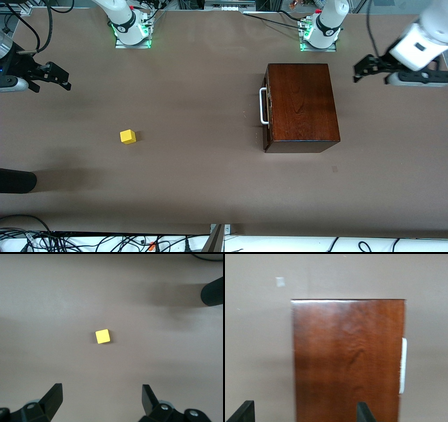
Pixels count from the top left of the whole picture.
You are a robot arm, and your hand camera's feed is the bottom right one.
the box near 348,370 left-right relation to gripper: right
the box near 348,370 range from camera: 40 cm
